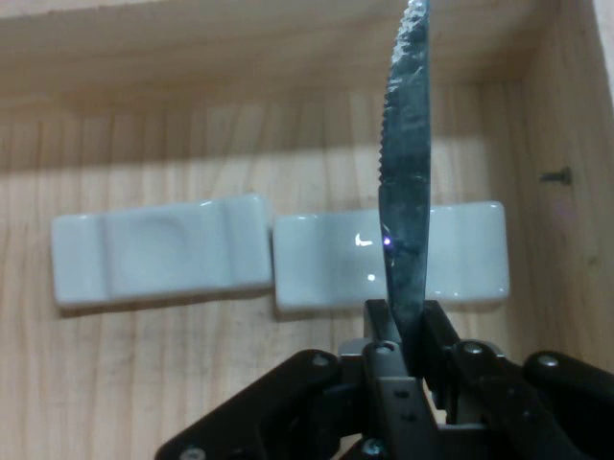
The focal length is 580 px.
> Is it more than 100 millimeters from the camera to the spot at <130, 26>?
Yes.
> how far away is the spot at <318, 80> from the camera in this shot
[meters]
0.28 meters.
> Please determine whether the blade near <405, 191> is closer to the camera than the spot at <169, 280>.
Yes.
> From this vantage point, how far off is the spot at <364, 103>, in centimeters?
29 centimeters.
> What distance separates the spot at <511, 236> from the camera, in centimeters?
27 centimeters.
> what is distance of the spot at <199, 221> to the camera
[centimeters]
27 centimeters.
